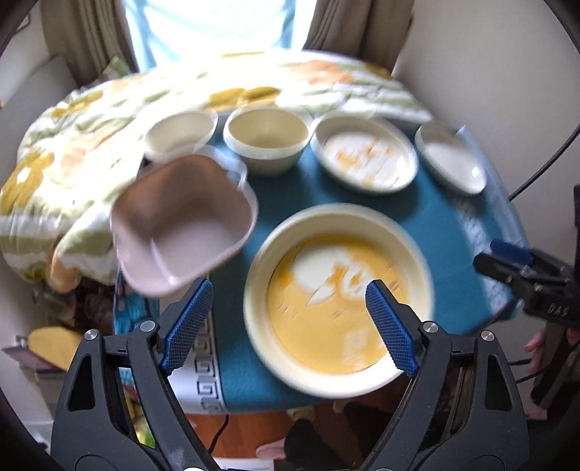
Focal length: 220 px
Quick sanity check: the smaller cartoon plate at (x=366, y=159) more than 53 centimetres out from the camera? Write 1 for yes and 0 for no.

0

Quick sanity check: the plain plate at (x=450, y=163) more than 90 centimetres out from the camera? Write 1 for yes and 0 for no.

0

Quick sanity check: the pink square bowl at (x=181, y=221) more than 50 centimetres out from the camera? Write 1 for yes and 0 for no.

0

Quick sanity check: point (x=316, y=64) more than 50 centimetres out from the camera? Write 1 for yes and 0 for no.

1

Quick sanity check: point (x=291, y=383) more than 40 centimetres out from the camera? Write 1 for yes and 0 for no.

0

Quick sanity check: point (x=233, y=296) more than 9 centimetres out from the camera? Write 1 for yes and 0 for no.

1

